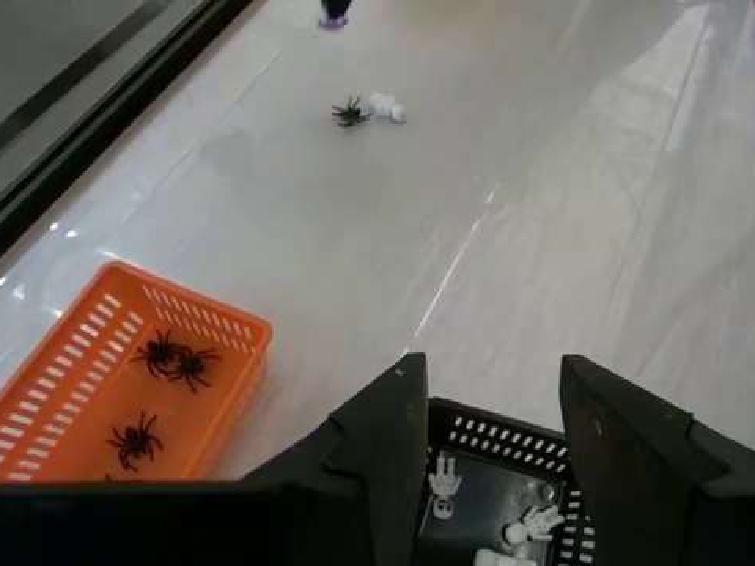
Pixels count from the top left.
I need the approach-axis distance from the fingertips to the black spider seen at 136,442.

15.9 cm

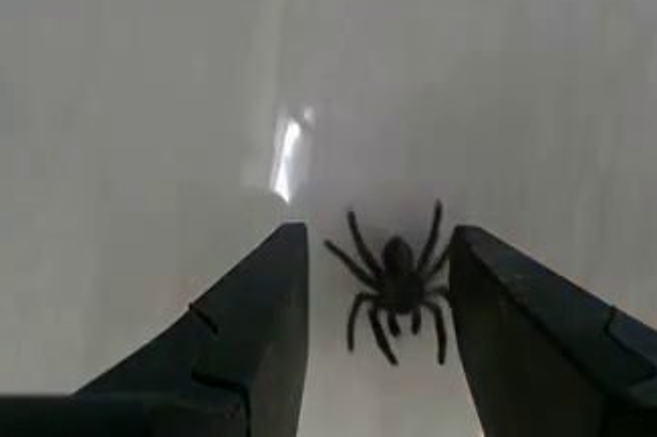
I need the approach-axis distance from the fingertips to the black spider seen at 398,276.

2.6 cm

